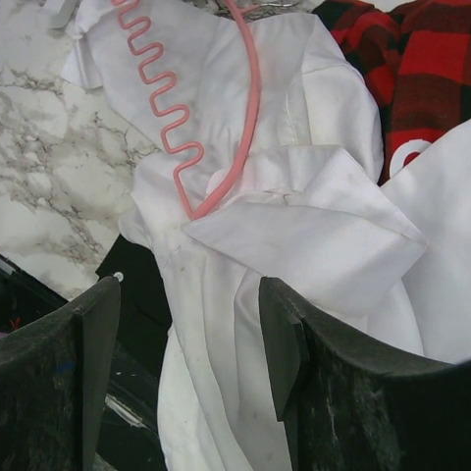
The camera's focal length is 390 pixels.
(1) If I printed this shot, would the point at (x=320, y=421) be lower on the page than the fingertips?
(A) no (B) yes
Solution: (B)
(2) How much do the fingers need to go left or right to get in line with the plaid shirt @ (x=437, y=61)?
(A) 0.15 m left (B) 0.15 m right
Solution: (B)
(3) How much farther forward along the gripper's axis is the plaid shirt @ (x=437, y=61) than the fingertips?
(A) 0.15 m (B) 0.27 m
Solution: (A)
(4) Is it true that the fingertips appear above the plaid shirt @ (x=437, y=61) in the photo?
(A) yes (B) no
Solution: (B)
